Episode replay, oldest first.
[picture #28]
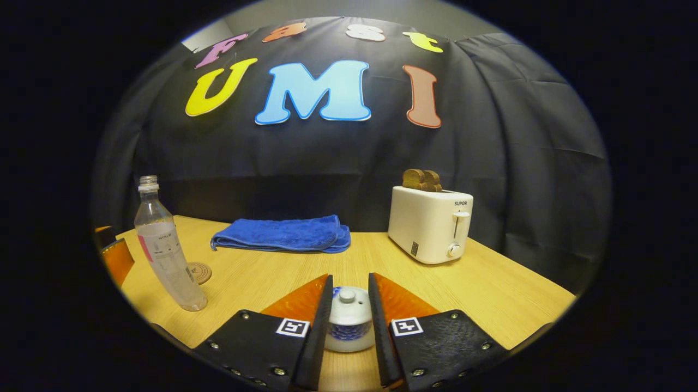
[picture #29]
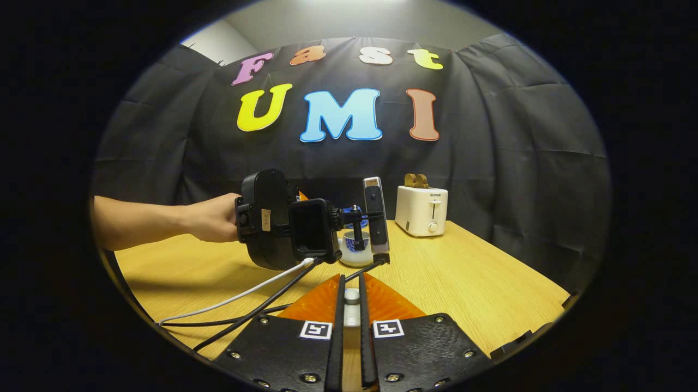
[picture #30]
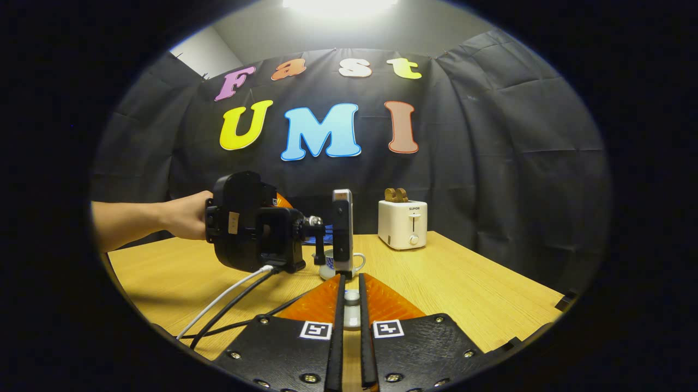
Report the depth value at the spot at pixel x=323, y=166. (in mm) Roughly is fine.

722

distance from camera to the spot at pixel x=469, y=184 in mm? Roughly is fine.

643

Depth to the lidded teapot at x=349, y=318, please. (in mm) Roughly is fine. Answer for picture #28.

97

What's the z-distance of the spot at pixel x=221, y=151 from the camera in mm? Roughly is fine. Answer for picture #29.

701

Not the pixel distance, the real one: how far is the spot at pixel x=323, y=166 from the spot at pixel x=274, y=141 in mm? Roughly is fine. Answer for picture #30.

272

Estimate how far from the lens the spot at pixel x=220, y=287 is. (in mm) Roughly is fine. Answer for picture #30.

244

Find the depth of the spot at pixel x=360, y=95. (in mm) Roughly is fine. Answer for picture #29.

664

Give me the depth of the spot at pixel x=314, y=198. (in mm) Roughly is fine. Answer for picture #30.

736

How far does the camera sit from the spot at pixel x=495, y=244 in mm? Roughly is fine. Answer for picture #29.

524

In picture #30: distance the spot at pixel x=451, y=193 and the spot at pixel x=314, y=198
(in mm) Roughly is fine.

619

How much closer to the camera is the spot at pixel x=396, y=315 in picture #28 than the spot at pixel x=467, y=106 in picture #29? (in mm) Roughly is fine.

532

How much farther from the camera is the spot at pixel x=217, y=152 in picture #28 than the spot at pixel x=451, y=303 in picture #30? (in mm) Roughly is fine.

223

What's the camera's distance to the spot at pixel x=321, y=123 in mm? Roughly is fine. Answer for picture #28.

460

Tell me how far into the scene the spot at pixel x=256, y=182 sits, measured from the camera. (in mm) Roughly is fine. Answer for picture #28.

476

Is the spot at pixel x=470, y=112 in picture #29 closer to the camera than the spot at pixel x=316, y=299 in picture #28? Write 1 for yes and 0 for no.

0

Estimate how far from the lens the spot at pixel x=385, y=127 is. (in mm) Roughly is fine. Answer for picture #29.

681

